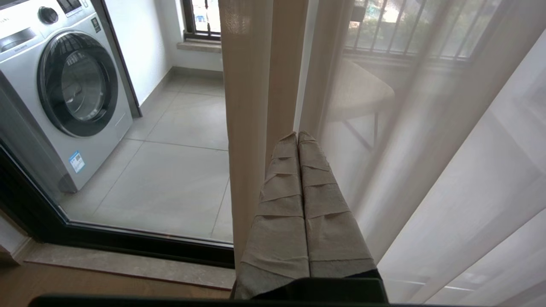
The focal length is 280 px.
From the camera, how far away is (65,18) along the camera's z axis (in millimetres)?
1174

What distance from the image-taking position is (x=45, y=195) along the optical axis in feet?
3.572

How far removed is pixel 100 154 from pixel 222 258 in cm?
92.9

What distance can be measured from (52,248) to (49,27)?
36.74 inches

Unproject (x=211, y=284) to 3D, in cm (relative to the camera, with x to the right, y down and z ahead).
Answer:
(-26.3, 51.8, 112.8)

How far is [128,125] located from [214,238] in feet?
3.230

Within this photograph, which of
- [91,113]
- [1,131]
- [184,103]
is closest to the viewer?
[1,131]

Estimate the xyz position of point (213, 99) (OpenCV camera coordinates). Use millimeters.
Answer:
(-466, -438, 2066)

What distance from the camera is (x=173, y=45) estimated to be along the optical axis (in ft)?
7.099

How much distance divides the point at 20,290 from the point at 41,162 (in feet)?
1.667

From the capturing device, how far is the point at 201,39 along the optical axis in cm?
218.7

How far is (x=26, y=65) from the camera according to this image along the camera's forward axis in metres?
1.042

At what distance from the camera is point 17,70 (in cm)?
101.8

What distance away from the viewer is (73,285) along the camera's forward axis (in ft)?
3.608

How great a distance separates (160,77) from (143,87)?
0.837 feet

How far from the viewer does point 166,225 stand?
1.345 metres

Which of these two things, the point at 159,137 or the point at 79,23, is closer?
the point at 79,23

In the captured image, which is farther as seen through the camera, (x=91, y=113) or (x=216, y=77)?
(x=216, y=77)

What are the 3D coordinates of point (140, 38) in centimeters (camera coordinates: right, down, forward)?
(-88.5, -78.1, 178.1)

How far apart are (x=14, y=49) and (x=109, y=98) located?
19.82 inches

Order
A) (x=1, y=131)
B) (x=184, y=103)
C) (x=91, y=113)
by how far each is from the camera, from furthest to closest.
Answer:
(x=184, y=103)
(x=91, y=113)
(x=1, y=131)

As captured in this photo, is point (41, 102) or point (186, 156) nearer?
point (41, 102)

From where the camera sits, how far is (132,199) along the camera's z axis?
4.730 ft
